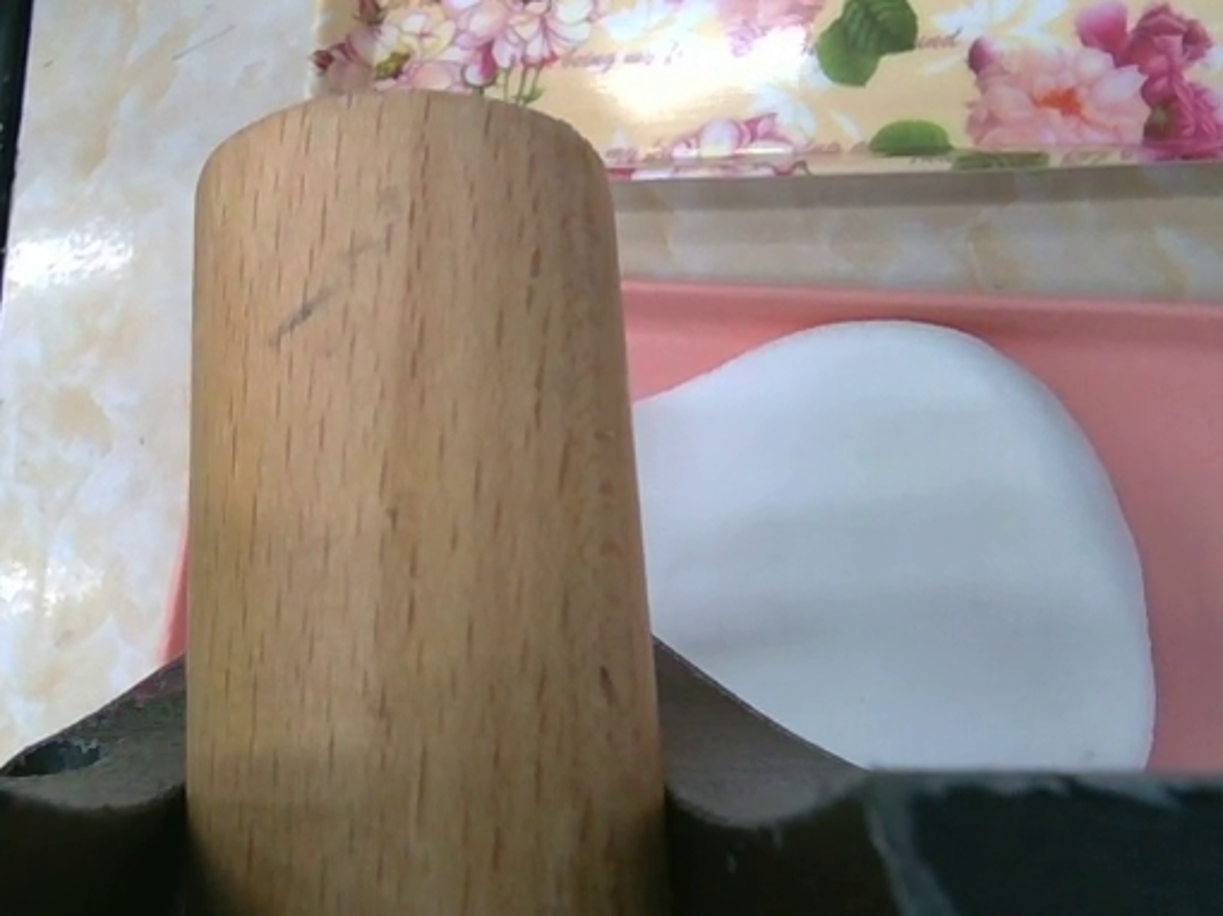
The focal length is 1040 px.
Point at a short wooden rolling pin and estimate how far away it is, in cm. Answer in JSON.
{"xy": [423, 725], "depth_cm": 6.3}
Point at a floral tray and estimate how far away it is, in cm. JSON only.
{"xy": [770, 3], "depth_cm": 22.9}
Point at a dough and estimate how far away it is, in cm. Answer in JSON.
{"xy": [890, 543], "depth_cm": 19.9}
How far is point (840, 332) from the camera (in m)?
0.20
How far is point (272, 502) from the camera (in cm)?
6.8
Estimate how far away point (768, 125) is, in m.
0.22
